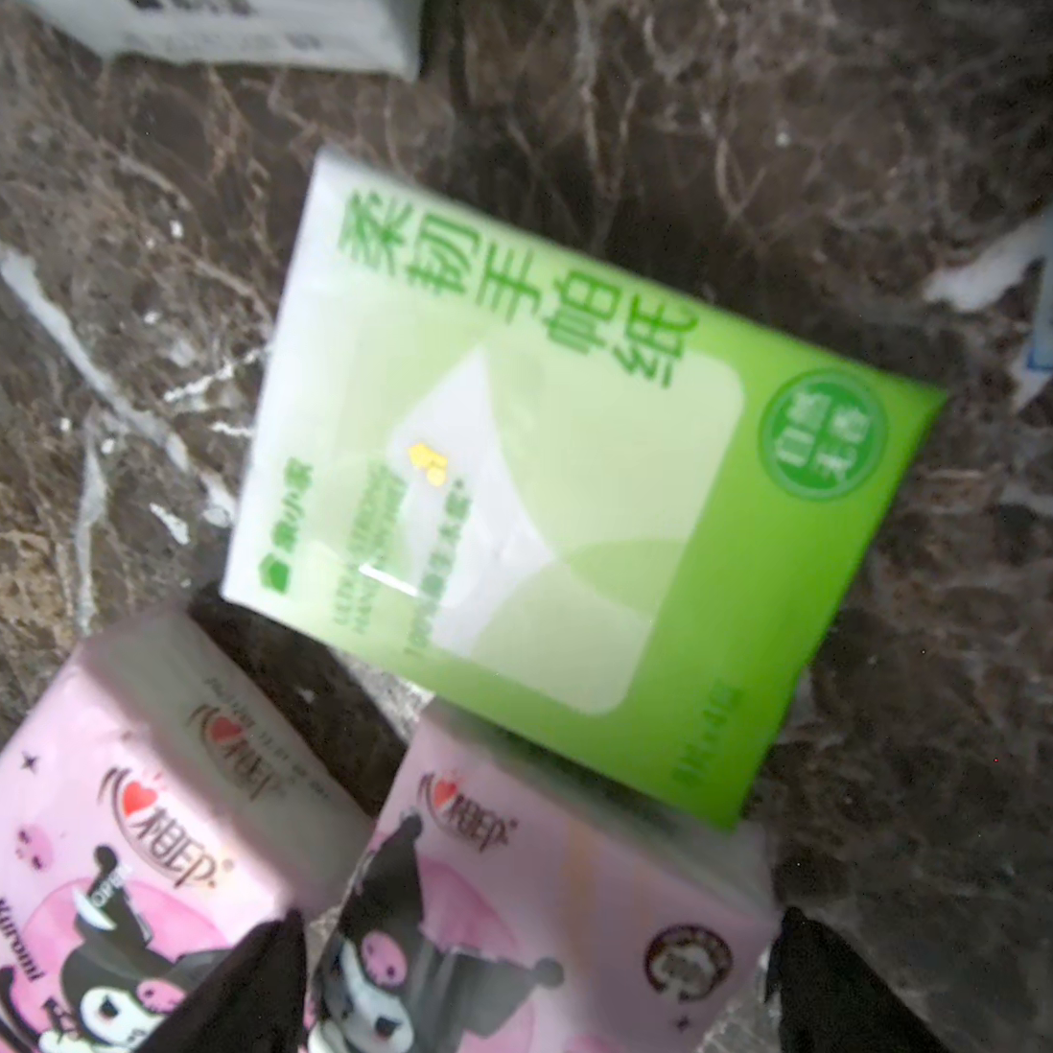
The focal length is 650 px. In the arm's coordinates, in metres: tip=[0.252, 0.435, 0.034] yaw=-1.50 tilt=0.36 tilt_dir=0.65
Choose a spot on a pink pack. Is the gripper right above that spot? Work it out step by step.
Pink pack: at (518, 861)
Spot straight below the gripper: (535, 943)
Error right in the image ≈ -0.001 m
Error up in the image ≈ 0.018 m
Image right, in the arm's axes = (cos(yaw), sin(yaw)) = (cos(-1.50), sin(-1.50)) = (0.071, -0.997)
Image up, in the arm's axes = (-sin(yaw), cos(yaw)) = (0.997, 0.071)
Move = error right · image right + error up · image up = -0.001 · (0.071, -0.997) + 0.018 · (0.997, 0.071) = (0.018, 0.002) m
New position = tip + move = (0.252, 0.435) + (0.018, 0.002) = (0.270, 0.437) m
Length of the move = √(0.018² + 0.002²) = 0.018 m
Lined up (within 0.02 m)? 0.018 < 0.02, so yes
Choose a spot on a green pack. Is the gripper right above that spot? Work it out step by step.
Green pack: at (566, 487)
Spot straight below the gripper: (535, 943)
Error right in the image ≈ 0.005 m
Error up in the image ≈ 0.063 m
Image right, in the arm's axes = (cos(yaw), sin(yaw)) = (cos(-1.50), sin(-1.50)) = (0.071, -0.997)
Image up, in the arm's axes = (-sin(yaw), cos(yaw)) = (0.997, 0.071)
Move = error right · image right + error up · image up = 0.005 · (0.071, -0.997) + 0.063 · (0.997, 0.071) = (0.063, -0.001) m
New position = tip + move = (0.252, 0.435) + (0.063, -0.001) = (0.315, 0.434) m
Length of the move = √(0.063² + (-0.001)²) = 0.063 m
Lined up (within 0.02 m)? 0.063 ≥ 0.02, so no
